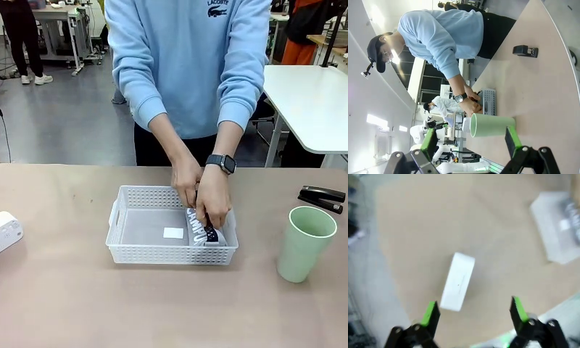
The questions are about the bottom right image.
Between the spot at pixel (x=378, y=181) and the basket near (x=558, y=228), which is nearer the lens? The basket near (x=558, y=228)
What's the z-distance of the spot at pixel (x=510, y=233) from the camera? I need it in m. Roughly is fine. 0.37 metres
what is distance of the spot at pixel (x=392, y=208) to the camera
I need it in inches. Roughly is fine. 13 inches
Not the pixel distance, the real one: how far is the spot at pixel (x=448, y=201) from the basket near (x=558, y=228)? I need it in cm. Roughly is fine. 39 centimetres
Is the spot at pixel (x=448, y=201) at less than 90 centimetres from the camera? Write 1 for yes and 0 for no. 1
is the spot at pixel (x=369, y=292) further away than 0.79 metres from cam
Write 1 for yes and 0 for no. 1
